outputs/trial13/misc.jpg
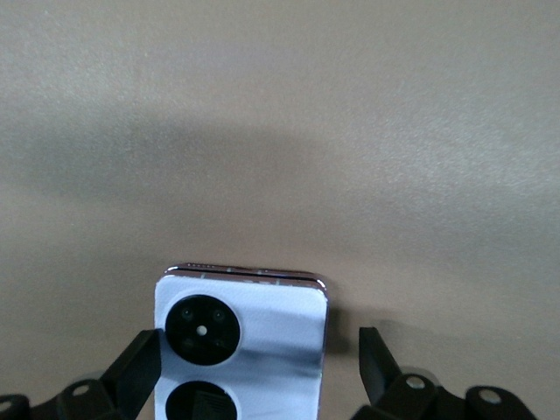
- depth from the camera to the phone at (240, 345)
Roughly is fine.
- 15 centimeters
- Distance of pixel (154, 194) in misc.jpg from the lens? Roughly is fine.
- 15 centimeters
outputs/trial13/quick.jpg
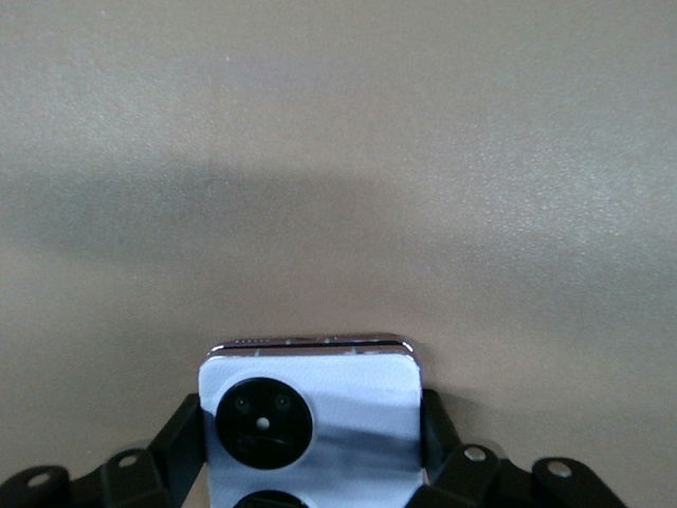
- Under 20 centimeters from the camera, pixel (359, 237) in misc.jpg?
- yes
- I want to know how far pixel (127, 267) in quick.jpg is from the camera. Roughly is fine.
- 15 centimeters
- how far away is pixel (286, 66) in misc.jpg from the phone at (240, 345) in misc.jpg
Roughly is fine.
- 12 centimeters
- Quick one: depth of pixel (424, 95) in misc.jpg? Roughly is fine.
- 14 centimeters
